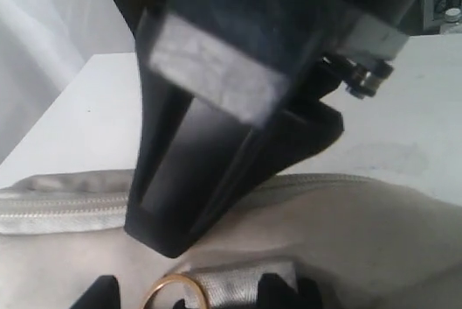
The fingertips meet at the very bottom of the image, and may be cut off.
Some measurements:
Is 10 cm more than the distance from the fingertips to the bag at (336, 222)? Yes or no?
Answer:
yes
